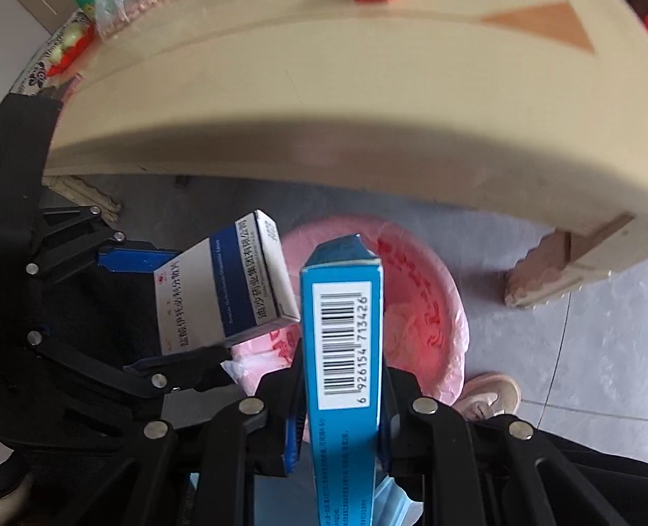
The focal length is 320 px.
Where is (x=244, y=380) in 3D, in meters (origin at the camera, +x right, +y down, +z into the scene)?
(-0.092, 0.134, 0.335)

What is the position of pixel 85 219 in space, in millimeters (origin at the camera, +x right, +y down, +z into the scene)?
(-146, -27, 151)

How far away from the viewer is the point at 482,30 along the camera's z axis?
0.515 feet

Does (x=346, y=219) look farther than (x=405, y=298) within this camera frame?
No

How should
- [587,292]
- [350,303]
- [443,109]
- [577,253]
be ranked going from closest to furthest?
[350,303] < [443,109] < [577,253] < [587,292]

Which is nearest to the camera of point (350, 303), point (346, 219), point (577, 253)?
point (350, 303)

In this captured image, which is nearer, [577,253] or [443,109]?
[443,109]

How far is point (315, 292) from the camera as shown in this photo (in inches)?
2.71

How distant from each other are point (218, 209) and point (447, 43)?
706mm

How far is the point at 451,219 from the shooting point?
0.598m

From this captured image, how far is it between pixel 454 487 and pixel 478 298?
56.2 centimetres

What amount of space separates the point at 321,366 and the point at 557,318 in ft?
2.014

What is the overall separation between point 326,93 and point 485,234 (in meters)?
0.514

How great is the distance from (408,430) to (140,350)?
1.023ft

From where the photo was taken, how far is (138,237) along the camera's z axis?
0.843 metres

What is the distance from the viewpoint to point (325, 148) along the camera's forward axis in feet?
0.618

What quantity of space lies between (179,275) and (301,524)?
32.5 cm

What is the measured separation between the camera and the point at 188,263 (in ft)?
0.608

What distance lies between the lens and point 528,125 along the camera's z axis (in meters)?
0.131

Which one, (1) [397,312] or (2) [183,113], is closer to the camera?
(2) [183,113]

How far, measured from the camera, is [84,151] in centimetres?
28.1

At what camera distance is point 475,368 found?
1.663 feet

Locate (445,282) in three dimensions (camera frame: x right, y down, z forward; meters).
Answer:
(0.124, 0.020, 0.306)
